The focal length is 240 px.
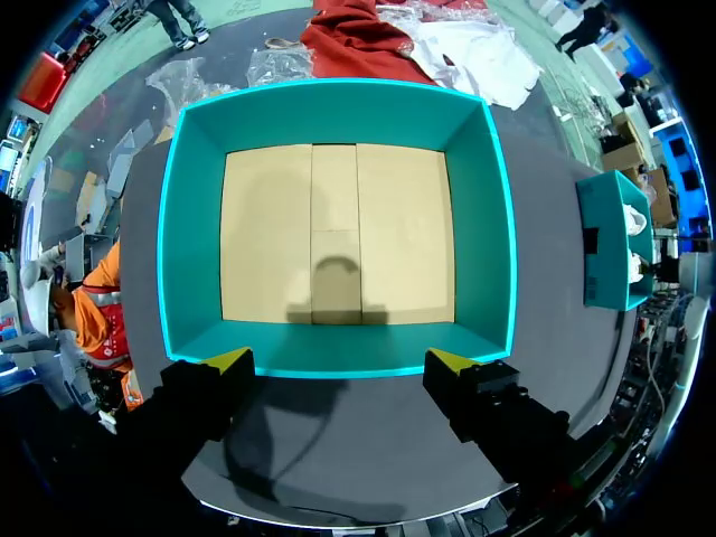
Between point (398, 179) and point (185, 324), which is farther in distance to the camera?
point (398, 179)

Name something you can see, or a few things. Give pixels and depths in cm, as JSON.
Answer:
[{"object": "empty box", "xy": [337, 112], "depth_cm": 24.8}]

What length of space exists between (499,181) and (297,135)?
27.1 cm

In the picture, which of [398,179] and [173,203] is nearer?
[173,203]

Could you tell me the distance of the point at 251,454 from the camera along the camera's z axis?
33.1 cm

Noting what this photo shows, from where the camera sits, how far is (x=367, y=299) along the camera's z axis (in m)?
0.329

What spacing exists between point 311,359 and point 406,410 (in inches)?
9.23

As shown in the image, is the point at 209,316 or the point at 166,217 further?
the point at 209,316

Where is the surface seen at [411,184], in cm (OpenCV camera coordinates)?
(9.1, -12.4, 32.9)

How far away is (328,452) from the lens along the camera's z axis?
1.098 ft

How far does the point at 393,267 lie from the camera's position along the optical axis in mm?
331

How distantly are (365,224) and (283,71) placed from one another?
0.337 m

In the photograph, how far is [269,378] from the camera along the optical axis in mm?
331

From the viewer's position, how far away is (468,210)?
0.936 ft

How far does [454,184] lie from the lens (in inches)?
12.36

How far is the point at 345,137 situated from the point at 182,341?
1.126ft

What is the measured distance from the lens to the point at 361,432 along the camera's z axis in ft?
1.102

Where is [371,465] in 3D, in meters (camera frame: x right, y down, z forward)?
(0.043, 0.385, 0.338)
